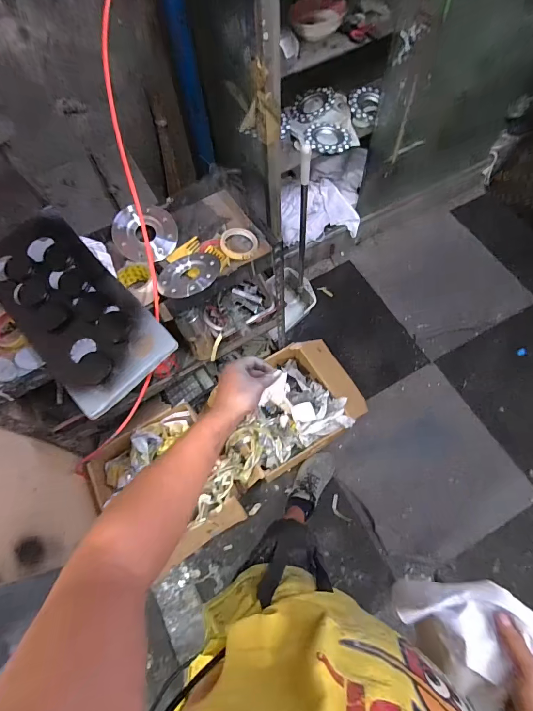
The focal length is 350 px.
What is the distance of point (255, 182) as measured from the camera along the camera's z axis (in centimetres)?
128.2

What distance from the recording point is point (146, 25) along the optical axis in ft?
3.554

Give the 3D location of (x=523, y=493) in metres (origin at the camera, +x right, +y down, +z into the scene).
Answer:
(0.918, 0.495, 1.264)

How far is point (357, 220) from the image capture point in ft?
5.078

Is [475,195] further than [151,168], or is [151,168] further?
[475,195]

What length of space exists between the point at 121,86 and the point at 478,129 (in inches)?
52.56

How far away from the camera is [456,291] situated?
160.3cm

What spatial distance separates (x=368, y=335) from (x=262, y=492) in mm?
775

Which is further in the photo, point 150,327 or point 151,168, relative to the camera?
point 151,168

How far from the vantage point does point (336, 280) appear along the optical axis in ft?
5.219

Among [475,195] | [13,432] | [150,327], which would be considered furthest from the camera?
[475,195]

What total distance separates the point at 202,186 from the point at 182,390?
753mm

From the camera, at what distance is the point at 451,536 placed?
1235mm

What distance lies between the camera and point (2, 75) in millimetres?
1001

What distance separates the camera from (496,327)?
1.486 metres

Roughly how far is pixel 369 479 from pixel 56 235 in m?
1.256

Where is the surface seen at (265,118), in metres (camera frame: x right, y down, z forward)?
(-0.003, -0.657, 0.978)

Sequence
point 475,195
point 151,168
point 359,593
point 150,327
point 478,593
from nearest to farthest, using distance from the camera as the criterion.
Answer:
point 478,593 < point 150,327 < point 359,593 < point 151,168 < point 475,195

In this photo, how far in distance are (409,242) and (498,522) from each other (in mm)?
1189

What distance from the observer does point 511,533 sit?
48.58 inches

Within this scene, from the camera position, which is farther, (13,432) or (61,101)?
(61,101)

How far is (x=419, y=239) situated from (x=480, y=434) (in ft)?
2.895

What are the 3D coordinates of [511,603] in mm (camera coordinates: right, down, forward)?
(299, 301, 430)
